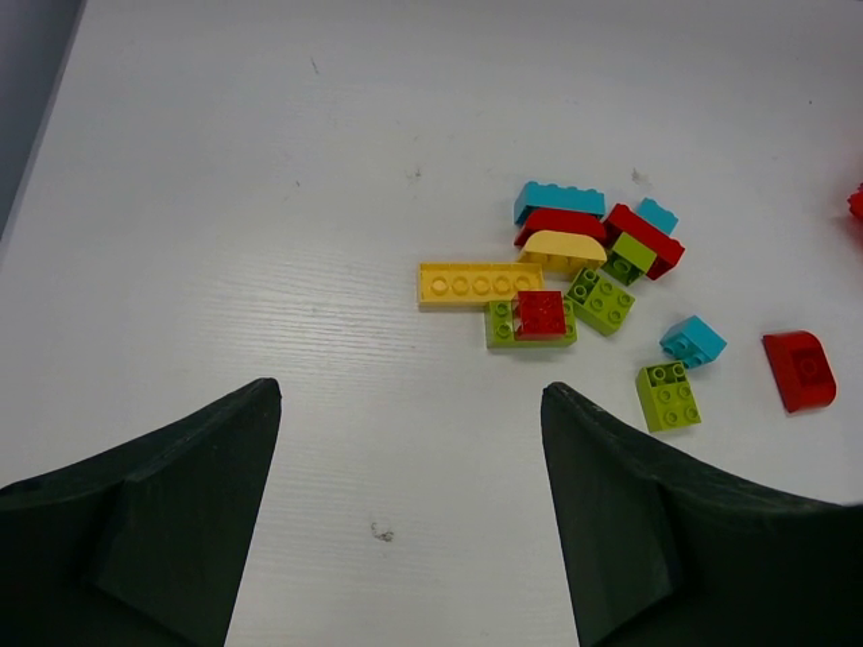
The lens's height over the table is 36.9 cm.
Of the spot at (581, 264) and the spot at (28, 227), the spot at (581, 264) is higher.
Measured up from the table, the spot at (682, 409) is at 1.9 cm.
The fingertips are 22.1 cm off the table.
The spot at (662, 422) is 1.8 cm above the table.
